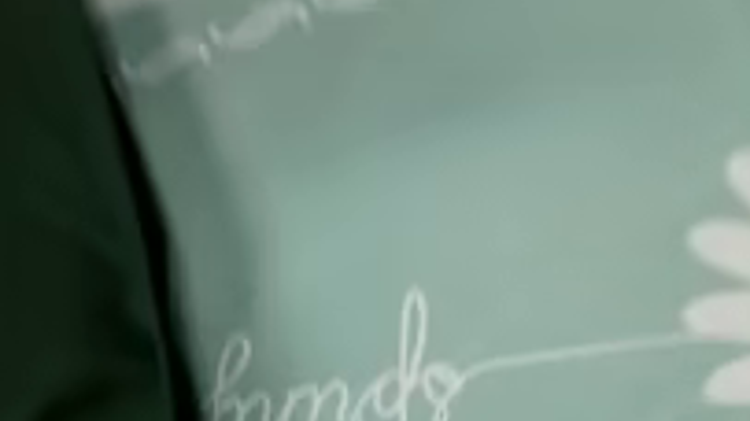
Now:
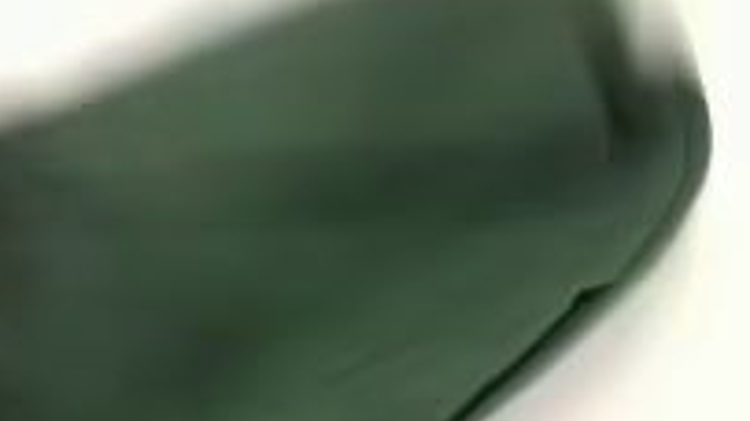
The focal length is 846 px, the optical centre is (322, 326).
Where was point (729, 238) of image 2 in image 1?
out of view
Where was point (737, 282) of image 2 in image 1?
out of view
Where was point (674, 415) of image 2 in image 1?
out of view
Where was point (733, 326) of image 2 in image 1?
out of view
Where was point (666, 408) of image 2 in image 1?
out of view
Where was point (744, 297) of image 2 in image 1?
out of view
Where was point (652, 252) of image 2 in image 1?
out of view
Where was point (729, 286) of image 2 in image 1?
out of view
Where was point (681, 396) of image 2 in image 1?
out of view
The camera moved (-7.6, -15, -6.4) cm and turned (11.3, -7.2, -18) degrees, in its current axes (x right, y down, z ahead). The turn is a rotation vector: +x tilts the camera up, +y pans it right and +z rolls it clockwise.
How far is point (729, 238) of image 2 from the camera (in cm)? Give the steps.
In image 1: out of view, so can't triangulate
Depth ≈ 30.6 cm
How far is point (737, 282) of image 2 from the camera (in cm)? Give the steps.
In image 1: out of view, so can't triangulate
Depth ≈ 30.6 cm
